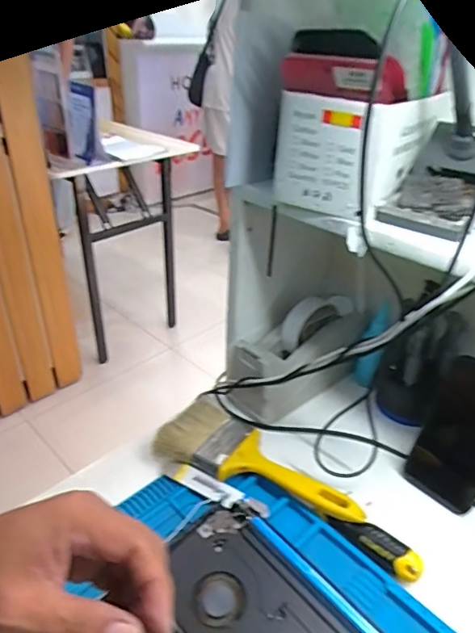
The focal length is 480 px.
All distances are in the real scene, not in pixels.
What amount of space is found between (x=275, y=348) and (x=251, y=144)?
0.253 metres

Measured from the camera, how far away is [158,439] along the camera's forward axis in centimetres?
50.4

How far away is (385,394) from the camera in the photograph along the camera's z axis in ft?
1.961

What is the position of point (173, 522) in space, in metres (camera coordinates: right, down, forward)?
(-0.060, 0.192, 0.444)

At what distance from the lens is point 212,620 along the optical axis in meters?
0.353

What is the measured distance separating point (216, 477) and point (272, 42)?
41.7 centimetres

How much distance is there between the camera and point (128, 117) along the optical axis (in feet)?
8.674

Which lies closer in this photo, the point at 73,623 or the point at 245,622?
the point at 73,623

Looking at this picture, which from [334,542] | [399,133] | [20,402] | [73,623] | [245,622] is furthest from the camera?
[20,402]

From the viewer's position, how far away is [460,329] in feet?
1.792

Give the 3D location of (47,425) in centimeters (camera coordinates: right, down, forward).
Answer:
(-66.8, 38.4, 167.8)

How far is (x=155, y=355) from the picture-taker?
1868 mm

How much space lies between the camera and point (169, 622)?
26.3cm

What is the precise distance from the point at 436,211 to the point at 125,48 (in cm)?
254.9

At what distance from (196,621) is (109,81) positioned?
2.483 metres

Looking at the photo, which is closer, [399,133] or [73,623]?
[73,623]

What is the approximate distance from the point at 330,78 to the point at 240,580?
394 mm

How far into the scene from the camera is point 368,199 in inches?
15.79

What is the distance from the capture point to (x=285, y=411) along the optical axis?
582 mm

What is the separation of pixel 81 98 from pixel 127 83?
1.365m

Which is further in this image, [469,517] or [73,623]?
[469,517]

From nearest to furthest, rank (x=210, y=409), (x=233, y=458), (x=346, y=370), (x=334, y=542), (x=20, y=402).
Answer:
(x=334, y=542), (x=233, y=458), (x=210, y=409), (x=346, y=370), (x=20, y=402)

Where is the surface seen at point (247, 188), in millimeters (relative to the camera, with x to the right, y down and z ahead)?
(10, -130, 485)
